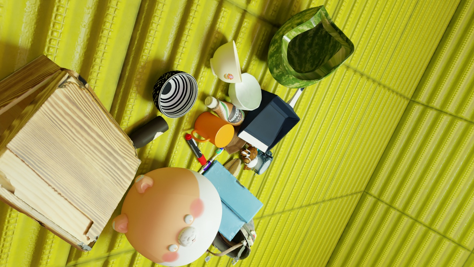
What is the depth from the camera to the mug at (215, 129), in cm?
101.5
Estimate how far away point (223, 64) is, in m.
0.91
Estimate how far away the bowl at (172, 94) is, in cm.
86.6
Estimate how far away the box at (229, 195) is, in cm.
115.8
